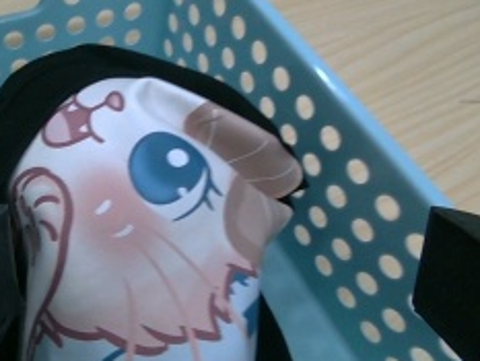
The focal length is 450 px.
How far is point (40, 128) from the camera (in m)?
0.123
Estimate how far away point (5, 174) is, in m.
0.119
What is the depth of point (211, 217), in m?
0.113
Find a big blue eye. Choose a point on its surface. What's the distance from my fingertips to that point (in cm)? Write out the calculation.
Where the fingertips would meet: pixel (215, 232), depth ≈ 11.4 cm
Big blue eye: pixel (169, 170), depth ≈ 11.6 cm
Ahead = object depth - fingertip depth = 11.6 - 11.4 = 0.2 cm
Right of the fingertips ≈ -1.1 cm
Down from the fingertips ≈ -1.6 cm
Straight-line distance = √(ahead² + right² + down²) = √(0.2² + (-1.1)² + (-1.6)²) = 2.0 cm
